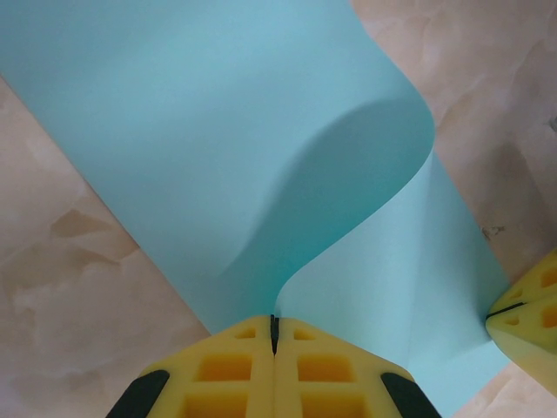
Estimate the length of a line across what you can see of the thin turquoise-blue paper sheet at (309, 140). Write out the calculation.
Real size ~ 10.1 cm
Endpoints: (156, 265), (397, 70)
Apparent size = sqrt((397 - 156)**2 + (265 - 70)**2) = 310 px
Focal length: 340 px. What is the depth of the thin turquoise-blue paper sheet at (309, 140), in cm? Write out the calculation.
Depth = focal length * real size / apparent size = 340 * 10.1 / 310 = 11.1 cm
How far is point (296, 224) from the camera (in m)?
0.112
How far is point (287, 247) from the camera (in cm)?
11.2
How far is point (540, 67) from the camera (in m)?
0.128
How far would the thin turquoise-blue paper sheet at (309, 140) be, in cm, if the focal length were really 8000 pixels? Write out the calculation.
Depth = focal length * real size / apparent size = 8000 * 10.1 / 310 = 260.6 cm
